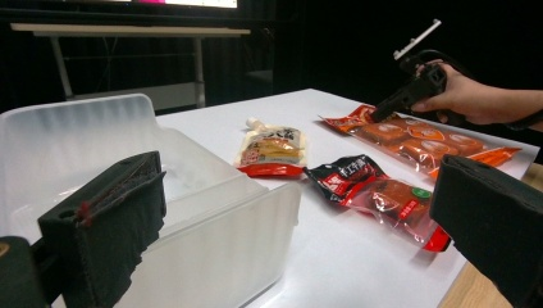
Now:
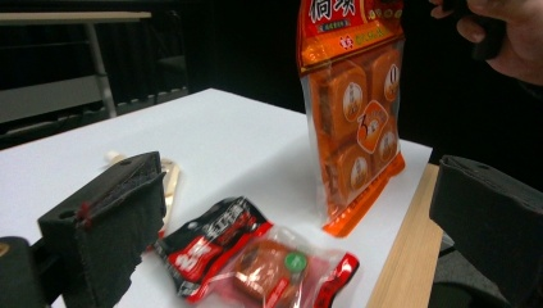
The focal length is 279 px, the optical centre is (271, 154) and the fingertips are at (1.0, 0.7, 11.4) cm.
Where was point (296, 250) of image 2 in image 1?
[416, 187]
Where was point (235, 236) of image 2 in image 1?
[364, 176]
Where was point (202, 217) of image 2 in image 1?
[335, 162]
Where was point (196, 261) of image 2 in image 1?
[337, 186]
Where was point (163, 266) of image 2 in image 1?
[316, 184]
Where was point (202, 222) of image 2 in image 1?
[336, 166]
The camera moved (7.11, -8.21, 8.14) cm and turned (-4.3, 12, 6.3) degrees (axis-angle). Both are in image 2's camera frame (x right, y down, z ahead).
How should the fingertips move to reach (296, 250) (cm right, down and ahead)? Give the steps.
Match in image 1: (416, 187)
Lens distortion: small
Without the rotation = (416, 187) rotated by (4.3, -12, -6.3) degrees = (349, 152)
Parallax in y = 152 - 250 = -98 px
Pixels from centre = 152 - 154 = -2 px
Depth = (focal length * move down - pixels from centre * move ahead) / parallax = (279 * (-8.21) - (-2) * 8.14) / (-98) = (-2290.59 - (-16.28)) / (-98) = -2274.31 / (-98) = 23.2 cm
Right of the camera = (x - centre x) * depth / focal length = (296 - 271) * 23.2 / 279 = 2.1 cm
Down from the camera = (y - centre y) * depth / focal length = (250 - 154) * 23.2 / 279 = 8.0 cm
Offset = (right, down, depth) - fingertips = (2.1, 8.0, 23.2) - (1.0, 0.7, 11.4) = (1.1, 7.3, 11.8) cm
Between the fingers? no
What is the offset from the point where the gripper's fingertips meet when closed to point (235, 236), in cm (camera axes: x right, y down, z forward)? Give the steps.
Match in image 1: (364, 176)
Lens distortion: small
Without the rotation = (364, 176) rotated by (4.3, -12, -6.3) degrees = (303, 148)
Parallax in y = 148 - 236 = -88 px
Pixels from centre = 148 - 154 = -6 px
Depth = (focal length * move down - pixels from centre * move ahead) / parallax = (279 * (-8.21) - (-6) * 8.14) / (-88) = (-2290.59 - (-48.84)) / (-88) = -2241.75 / (-88) = 25.5 cm
Right of the camera = (x - centre x) * depth / focal length = (235 - 271) * 25.5 / 279 = -3.3 cm
Down from the camera = (y - centre y) * depth / focal length = (236 - 154) * 25.5 / 279 = 7.5 cm
Offset = (right, down, depth) - fingertips = (-3.3, 7.5, 25.5) - (1.0, 0.7, 11.4) = (-4.3, 6.8, 14.1) cm
Between the fingers? no
